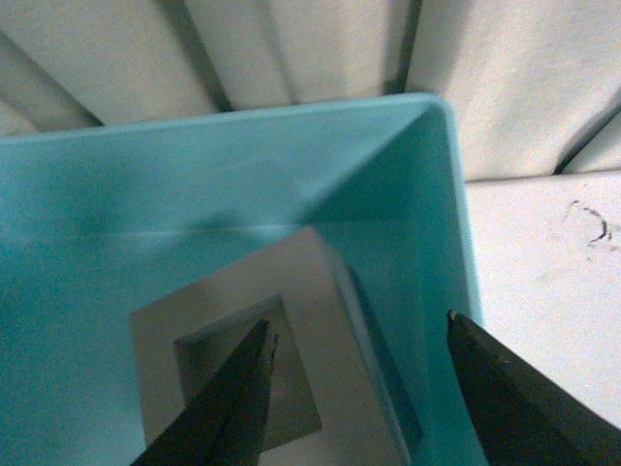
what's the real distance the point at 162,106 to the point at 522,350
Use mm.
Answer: The distance from the point at 162,106 to the point at 522,350 is 223 mm.
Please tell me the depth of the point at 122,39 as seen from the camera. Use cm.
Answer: Measured from the camera, the point at 122,39 is 14.3 cm away.
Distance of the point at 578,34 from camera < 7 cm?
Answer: no
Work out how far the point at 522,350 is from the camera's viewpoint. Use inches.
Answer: From the viewpoint of this photo, the point at 522,350 is 8.2 in away.
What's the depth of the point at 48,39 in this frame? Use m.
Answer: The camera is separated from the point at 48,39 by 0.135 m.
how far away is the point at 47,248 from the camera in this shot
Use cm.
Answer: In camera coordinates, the point at 47,248 has a depth of 29.2 cm.
